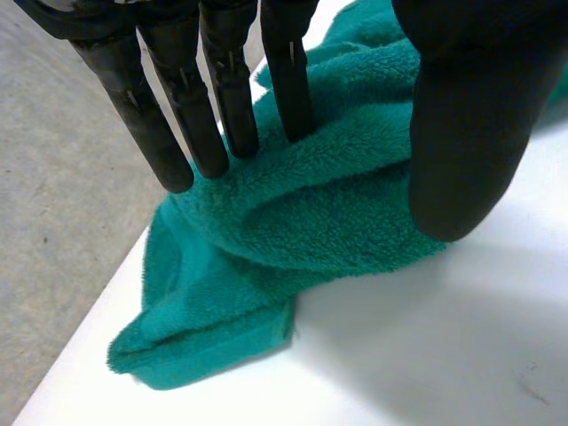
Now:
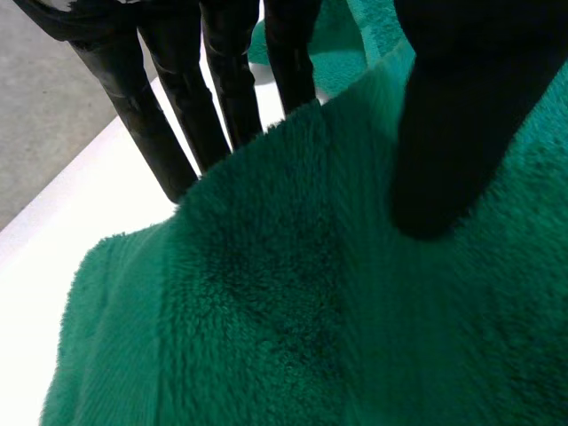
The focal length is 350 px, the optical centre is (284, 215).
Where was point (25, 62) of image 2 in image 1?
[92, 144]
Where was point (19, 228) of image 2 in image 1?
[106, 307]
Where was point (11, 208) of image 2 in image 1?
[94, 288]
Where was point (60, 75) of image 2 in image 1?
[124, 149]
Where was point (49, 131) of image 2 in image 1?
[120, 205]
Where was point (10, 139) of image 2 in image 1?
[86, 220]
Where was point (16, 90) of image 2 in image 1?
[87, 172]
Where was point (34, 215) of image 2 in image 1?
[118, 291]
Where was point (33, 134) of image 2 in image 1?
[106, 211]
